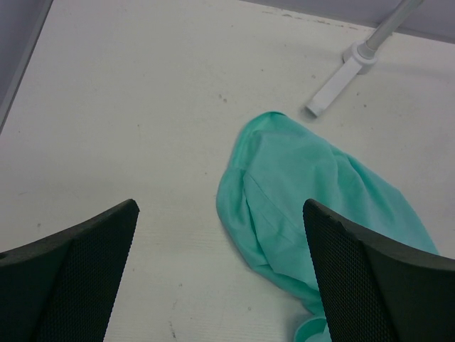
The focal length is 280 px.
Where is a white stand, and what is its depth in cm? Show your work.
Location: (359, 57)
Endpoints: (354, 42), (374, 64)
Apparent size = √((374 - 354)² + (64 - 42)²) = 30 px
Real size ≈ 5.6 cm
Distance = focal length · real size / apparent size = 280 · 5.6 / 30 = 52.3 cm
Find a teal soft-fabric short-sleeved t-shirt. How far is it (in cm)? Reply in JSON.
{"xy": [281, 165], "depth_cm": 40.7}
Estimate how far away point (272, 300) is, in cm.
36.3
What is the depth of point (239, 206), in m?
0.385
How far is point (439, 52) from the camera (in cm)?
60.4
